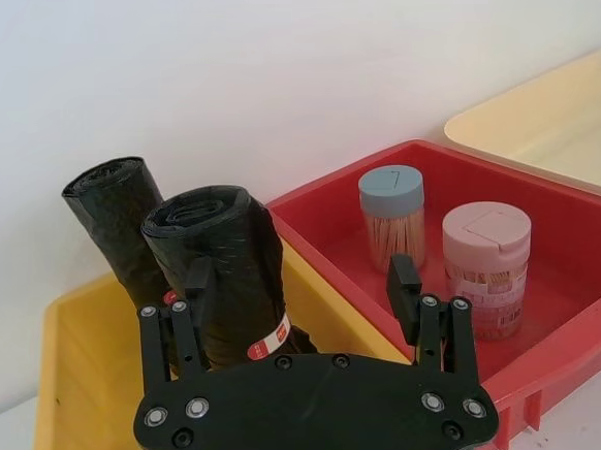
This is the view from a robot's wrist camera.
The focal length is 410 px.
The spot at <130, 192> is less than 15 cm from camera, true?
No
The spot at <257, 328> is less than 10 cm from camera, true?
No
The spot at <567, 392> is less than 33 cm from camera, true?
Yes
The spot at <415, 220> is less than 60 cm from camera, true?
Yes
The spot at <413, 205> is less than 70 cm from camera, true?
Yes
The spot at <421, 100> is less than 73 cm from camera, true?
Yes
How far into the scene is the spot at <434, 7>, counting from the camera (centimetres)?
37.3 cm
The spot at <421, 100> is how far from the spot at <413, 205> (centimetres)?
15.8 cm
